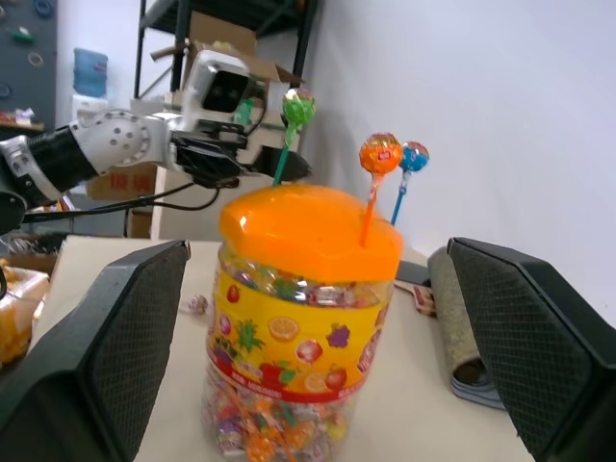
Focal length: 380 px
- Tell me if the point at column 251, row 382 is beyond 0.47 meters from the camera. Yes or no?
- no
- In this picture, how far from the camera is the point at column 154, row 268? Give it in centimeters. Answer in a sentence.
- The point at column 154, row 268 lies at roughly 8.0 centimeters from the camera.
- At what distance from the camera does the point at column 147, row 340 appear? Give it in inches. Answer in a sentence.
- From where the picture was taken, the point at column 147, row 340 is about 2.9 inches away.
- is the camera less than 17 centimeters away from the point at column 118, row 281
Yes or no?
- yes
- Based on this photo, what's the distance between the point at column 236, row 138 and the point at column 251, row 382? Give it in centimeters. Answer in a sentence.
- The direct distance between the point at column 236, row 138 and the point at column 251, row 382 works out to 22.5 centimeters.
